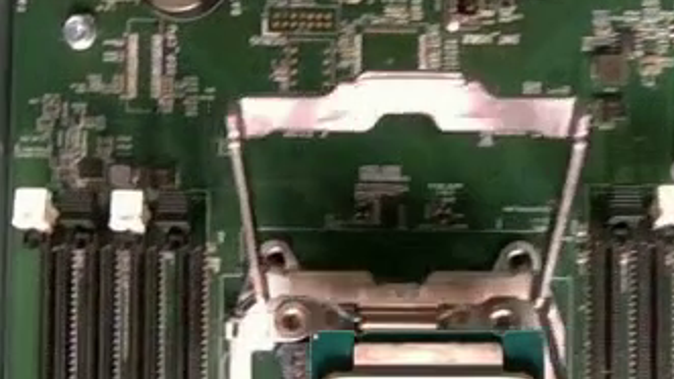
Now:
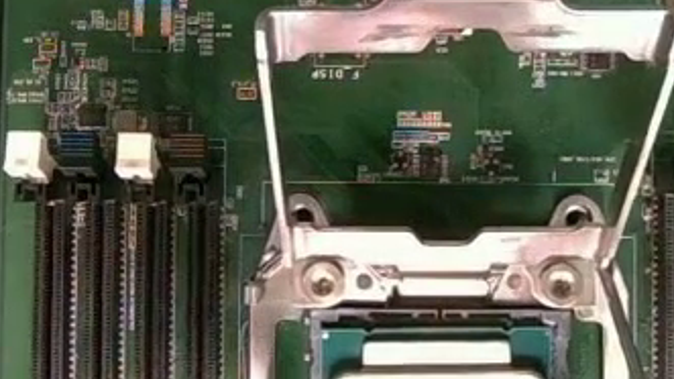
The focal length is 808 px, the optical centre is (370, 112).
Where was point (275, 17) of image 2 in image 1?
[244, 103]
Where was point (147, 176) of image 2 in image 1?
[138, 228]
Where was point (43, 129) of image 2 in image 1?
[47, 182]
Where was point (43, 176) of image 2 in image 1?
[47, 227]
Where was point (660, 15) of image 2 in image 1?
[570, 102]
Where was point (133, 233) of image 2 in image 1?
[126, 274]
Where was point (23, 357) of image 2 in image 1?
out of view
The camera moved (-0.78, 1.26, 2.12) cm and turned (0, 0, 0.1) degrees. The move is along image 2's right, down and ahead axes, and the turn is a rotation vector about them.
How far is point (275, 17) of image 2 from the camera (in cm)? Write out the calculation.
Match in image 1: (244, 103)
Lens distortion: small
Corrected for the turn = (244, 103) rotated by (0, 0, -0.1) degrees = (244, 103)
Shift in y = 103 − 17 = 86 px
Pixels from centre = 103 − 112 = -9 px
Depth = (focal length × move down − pixels from centre × move ahead) ÷ shift = (808 × 1.26 − (-9) × 2.12) ÷ 86 = (1018.08 − (-19.08)) ÷ 86 = 1037.16 ÷ 86 = 12.1 cm
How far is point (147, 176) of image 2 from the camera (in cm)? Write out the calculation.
Match in image 1: (138, 228)
Lens distortion: small
Corrected for the turn = (138, 228) rotated by (0, 0, -0.1) degrees = (138, 228)
Shift in y = 228 − 176 = 52 px
Pixels from centre = 228 − 112 = 116 px
Depth = (focal length × move down − pixels from centre × move ahead) ÷ shift = (808 × 1.26 − 116 × 2.12) ÷ 52 = (1018.08 − 245.92) ÷ 52 = 772.16 ÷ 52 = 14.8 cm
